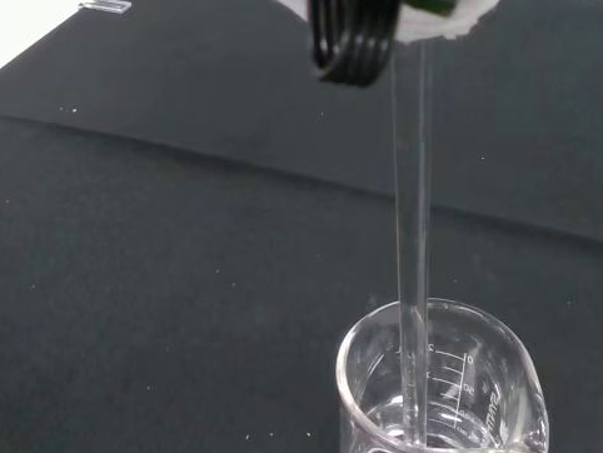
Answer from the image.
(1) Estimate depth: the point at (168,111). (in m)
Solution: The point at (168,111) sits about 0.568 metres away.
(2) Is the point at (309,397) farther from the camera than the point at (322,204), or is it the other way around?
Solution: The point at (322,204) lies farther out.
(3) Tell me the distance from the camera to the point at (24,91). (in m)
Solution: The depth is 0.598 metres.
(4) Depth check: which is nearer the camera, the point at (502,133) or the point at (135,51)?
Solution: Going with the point at (502,133).
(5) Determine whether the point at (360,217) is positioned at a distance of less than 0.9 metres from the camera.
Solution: yes
